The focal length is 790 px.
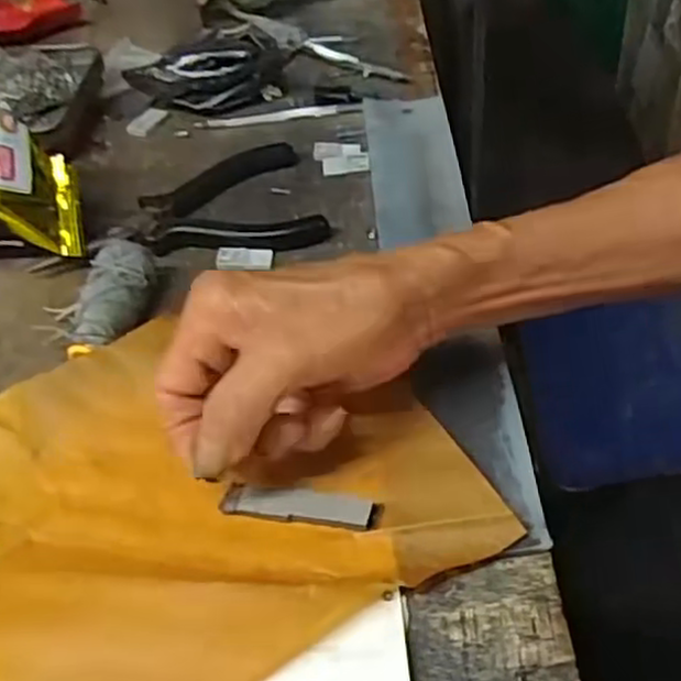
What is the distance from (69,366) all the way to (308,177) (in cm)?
19.5

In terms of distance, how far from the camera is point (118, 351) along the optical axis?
0.377 meters

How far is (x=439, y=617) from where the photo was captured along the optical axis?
287 millimetres

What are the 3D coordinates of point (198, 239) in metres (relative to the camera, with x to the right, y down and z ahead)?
(-0.075, -0.054, 0.456)

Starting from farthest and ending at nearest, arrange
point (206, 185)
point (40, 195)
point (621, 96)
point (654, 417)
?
point (621, 96) → point (654, 417) → point (206, 185) → point (40, 195)

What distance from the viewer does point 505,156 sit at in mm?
1729

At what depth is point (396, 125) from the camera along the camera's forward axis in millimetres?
524

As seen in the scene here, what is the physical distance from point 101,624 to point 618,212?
25.5cm

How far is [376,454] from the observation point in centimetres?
33.5

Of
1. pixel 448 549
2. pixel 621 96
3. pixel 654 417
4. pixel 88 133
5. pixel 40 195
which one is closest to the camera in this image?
pixel 448 549

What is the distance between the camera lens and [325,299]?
0.281 m

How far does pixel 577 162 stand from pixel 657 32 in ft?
1.052

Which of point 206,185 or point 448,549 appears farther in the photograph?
point 206,185

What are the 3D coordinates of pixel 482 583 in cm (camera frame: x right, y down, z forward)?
(5.5, 9.4, 29.3)

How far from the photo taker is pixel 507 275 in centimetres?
31.0

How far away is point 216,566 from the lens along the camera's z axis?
312 millimetres

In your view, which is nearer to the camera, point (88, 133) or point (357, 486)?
point (357, 486)

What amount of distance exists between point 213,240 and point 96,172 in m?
0.124

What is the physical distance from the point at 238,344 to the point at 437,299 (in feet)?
0.247

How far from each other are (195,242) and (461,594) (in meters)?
0.255

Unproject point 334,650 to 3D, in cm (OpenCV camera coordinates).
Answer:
(-0.1, 11.1, 27.7)

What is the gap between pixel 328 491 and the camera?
32.6cm

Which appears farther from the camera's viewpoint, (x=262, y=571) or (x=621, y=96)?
(x=621, y=96)
